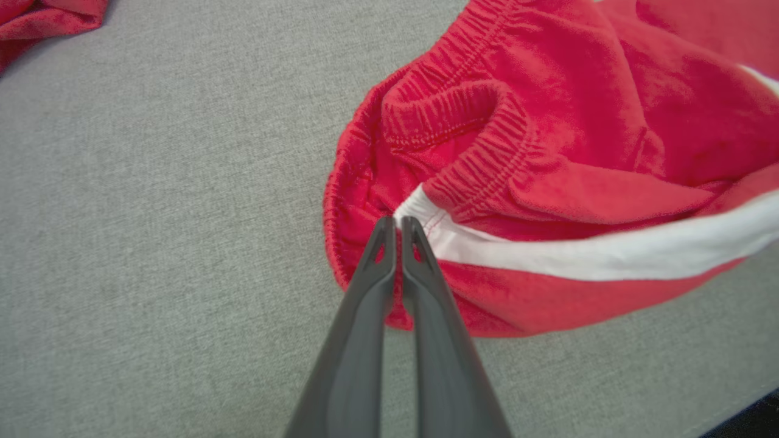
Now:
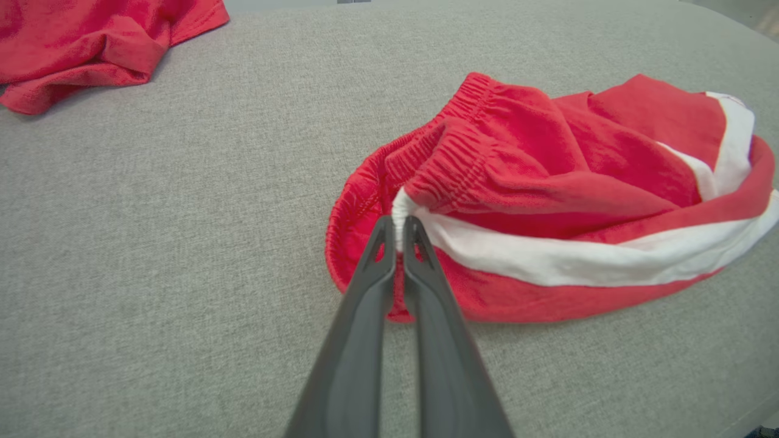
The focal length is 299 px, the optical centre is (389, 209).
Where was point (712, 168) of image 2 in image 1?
out of view
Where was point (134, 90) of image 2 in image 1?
[87, 38]
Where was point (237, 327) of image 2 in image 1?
[220, 305]
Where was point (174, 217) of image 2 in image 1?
[142, 187]
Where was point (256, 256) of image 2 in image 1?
[232, 227]
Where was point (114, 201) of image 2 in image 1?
[79, 173]
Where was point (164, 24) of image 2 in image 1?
out of view
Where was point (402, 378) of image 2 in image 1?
[397, 353]
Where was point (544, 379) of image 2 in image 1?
[555, 350]
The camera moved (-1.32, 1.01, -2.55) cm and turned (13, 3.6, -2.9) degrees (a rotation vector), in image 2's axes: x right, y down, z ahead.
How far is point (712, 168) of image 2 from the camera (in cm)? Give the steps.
In image 1: out of view, so can't triangulate
Estimated depth ≈ 16.1 cm
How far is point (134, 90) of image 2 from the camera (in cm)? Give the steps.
In image 1: (87, 38)
Lens distortion: too large to triangulate
Estimated depth ≈ 22.1 cm
